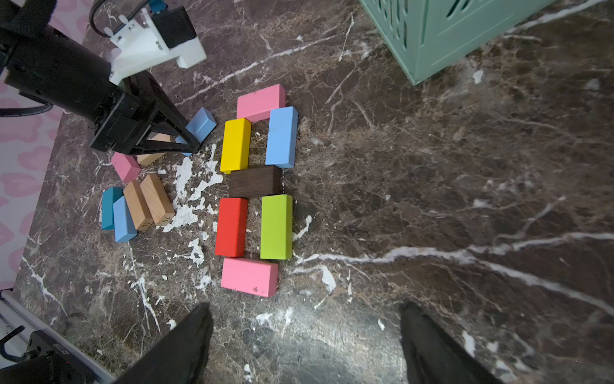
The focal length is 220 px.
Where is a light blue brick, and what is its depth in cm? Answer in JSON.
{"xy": [284, 116], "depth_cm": 23.4}
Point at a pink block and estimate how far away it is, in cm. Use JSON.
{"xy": [256, 103], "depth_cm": 25.4}
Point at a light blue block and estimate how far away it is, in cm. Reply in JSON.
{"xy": [122, 219], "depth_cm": 32.4}
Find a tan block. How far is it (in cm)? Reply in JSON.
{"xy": [156, 197], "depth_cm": 30.0}
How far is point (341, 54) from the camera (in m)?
0.236
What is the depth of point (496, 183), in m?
0.164
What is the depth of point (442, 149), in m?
0.182
